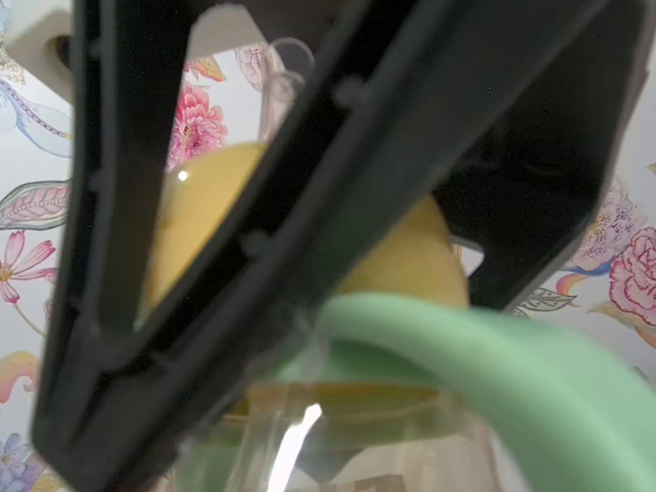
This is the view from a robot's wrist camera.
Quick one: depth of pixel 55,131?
~0.588 m.
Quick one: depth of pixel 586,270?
~0.693 m.
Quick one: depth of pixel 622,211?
~0.654 m.
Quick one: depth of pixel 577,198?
~0.098 m.
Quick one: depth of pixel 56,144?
~0.587 m.
